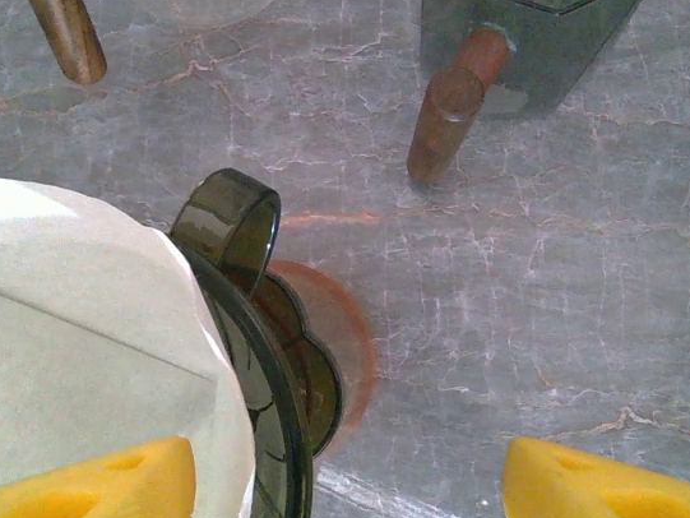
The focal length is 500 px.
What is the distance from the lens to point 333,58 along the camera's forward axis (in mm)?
270

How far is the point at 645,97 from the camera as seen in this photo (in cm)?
24.4

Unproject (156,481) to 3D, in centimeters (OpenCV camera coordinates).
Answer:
(-2.9, 3.4, 7.5)

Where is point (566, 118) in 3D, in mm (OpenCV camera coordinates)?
(111, -70, 249)

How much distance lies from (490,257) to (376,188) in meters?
0.068

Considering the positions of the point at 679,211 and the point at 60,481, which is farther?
the point at 679,211

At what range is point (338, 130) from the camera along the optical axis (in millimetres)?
267

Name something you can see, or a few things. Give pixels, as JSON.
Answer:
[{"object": "dripper", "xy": [268, 393]}]

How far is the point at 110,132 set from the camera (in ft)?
0.944

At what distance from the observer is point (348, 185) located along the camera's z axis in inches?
10.39

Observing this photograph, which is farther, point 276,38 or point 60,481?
point 276,38

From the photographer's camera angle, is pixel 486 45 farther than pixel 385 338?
No

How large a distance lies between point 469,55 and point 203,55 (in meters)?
0.167

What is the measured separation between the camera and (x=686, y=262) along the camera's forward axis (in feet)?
0.773

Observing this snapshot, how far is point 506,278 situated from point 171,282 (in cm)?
18.7

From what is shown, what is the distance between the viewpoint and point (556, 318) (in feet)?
0.797

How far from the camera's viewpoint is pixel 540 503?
0.076 m

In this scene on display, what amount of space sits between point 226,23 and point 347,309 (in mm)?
173
